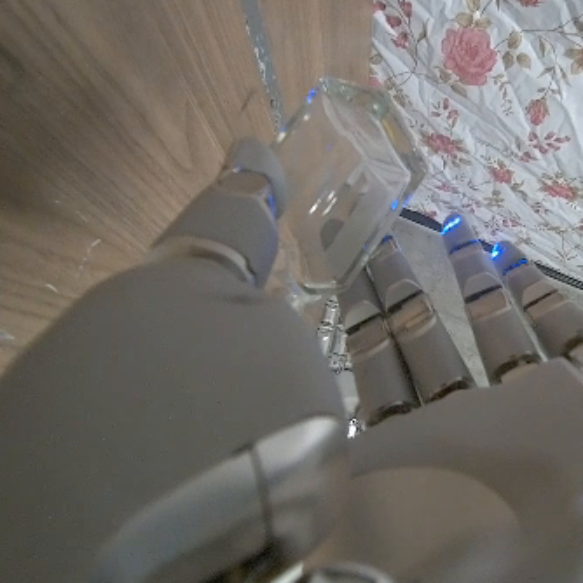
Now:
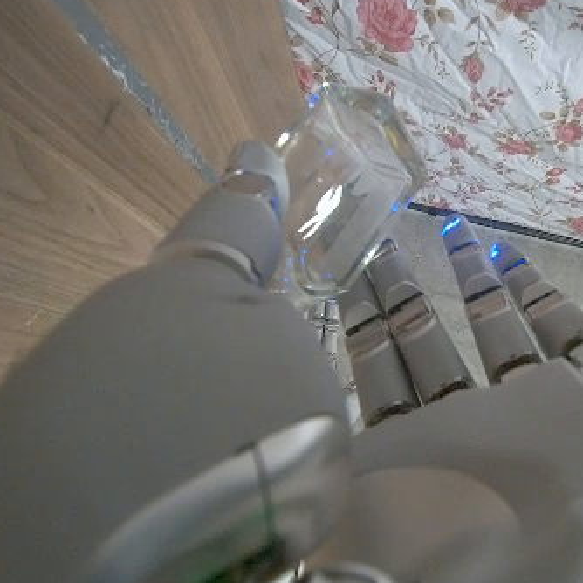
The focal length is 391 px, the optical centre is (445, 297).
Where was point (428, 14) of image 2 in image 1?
[507, 57]
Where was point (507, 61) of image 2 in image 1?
[570, 111]
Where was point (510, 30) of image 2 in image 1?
[581, 84]
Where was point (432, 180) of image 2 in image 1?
[467, 207]
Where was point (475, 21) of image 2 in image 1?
[550, 71]
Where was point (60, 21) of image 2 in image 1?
[238, 13]
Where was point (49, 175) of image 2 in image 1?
[199, 147]
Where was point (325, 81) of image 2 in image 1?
[392, 99]
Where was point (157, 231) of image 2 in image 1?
hidden
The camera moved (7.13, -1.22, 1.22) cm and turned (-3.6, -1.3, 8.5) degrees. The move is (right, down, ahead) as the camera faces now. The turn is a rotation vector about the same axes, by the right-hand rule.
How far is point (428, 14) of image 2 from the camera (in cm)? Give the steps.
In image 1: (507, 57)
Lens distortion: small, but non-square pixels can throw off triangulation
Estimated depth ≈ 49.8 cm
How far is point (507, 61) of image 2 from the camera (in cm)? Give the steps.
In image 1: (570, 111)
Lens distortion: small, but non-square pixels can throw off triangulation
Estimated depth ≈ 54.6 cm
